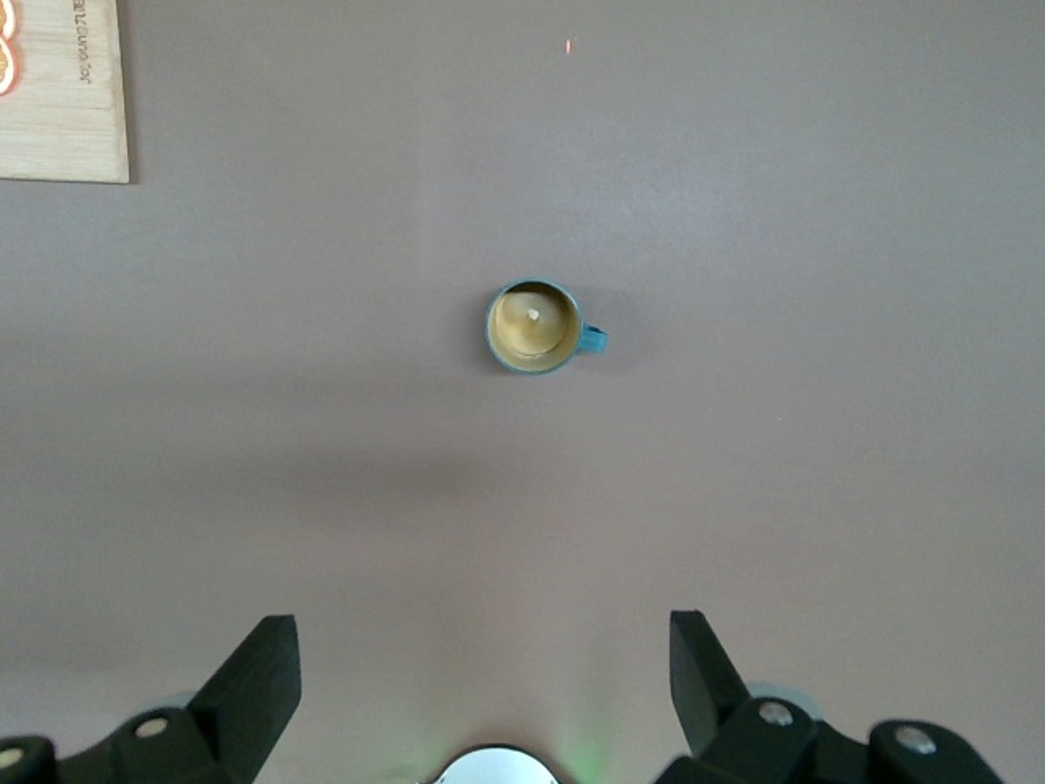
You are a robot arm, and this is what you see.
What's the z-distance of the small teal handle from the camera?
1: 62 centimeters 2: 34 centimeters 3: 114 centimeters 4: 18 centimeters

1

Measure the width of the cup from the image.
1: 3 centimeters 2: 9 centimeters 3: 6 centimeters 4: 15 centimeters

2

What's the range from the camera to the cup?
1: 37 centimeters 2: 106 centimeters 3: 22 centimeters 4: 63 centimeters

4

